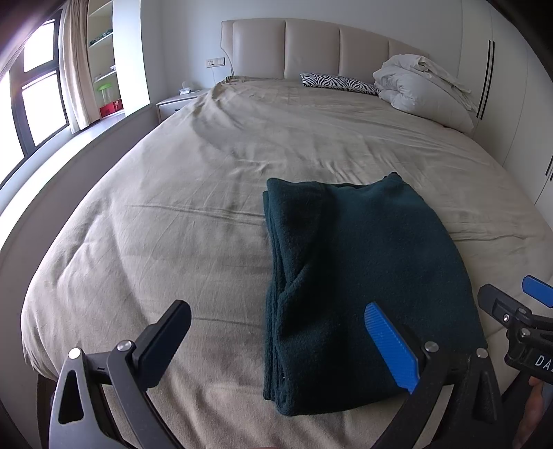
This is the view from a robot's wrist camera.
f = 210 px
(1) How much farther from the camera is the spot at (187, 159) than the spot at (258, 177)?
A) 9.2 cm
B) 4.3 cm
Solution: B
(2) From where the camera is, is the spot at (410, 200) the more distant one compared to the spot at (250, 136)?
A) Yes
B) No
Solution: B
(3) Give me the range from the camera to the spot at (443, 212).
A) 24.5 cm
B) 39.8 cm
Solution: A
(4) How far away from the viewer does the spot at (380, 87) sit?
A) 213.9 cm
B) 98.9 cm
Solution: B
